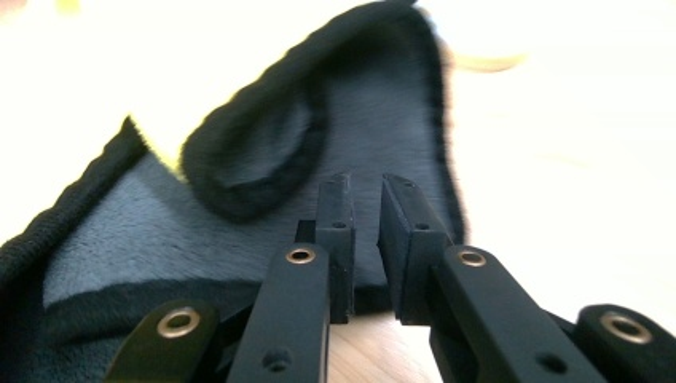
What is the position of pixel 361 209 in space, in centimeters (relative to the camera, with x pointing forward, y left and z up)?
(14.7, -1.0, -0.8)

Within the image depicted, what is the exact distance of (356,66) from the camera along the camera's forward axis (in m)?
0.18

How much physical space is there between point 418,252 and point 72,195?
0.462 ft

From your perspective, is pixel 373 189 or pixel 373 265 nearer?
pixel 373 265

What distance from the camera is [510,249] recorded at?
14.1cm

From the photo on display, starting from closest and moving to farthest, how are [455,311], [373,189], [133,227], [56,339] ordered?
[455,311] → [56,339] → [133,227] → [373,189]

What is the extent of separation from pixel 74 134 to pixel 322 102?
0.408ft

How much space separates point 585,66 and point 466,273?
0.22m

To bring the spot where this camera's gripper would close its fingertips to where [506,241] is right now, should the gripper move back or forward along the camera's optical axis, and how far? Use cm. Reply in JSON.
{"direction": "forward", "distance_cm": 3.1}

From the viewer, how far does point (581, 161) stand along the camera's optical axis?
0.17 metres

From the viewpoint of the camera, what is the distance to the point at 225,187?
0.452 feet

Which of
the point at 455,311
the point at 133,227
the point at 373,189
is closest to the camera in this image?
the point at 455,311

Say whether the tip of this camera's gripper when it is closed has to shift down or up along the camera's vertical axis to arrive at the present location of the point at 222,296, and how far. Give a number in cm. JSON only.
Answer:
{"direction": "down", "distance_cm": 2.7}

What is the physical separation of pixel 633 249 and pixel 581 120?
75mm

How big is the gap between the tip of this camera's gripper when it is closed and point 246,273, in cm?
4.6

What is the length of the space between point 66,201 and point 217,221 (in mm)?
61

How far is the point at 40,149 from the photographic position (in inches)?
6.51

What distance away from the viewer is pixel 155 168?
158mm

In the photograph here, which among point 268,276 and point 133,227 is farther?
point 133,227

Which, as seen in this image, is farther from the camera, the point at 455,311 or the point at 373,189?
the point at 373,189

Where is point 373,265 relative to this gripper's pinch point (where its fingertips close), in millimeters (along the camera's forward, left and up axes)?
(16, -5, -21)

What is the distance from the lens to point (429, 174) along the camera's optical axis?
159 millimetres

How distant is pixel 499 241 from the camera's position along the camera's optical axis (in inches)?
5.62

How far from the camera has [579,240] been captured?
145 mm

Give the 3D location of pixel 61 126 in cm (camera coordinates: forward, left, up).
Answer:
(17.3, 13.9, 3.2)

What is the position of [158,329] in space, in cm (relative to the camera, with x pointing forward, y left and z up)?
(5.6, 2.9, -2.2)
